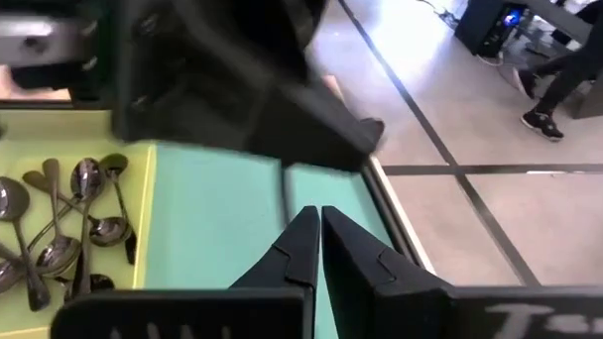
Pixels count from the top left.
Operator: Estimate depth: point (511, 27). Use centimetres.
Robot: Roughly 295.6 cm from the viewpoint.
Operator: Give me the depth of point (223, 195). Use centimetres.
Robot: About 42.1 cm from the camera.
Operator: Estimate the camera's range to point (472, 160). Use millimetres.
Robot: About 1976 mm.
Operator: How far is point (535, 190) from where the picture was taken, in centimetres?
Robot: Maybe 188.4 cm.
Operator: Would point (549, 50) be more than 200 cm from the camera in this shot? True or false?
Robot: true
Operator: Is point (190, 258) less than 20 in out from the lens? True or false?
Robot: true
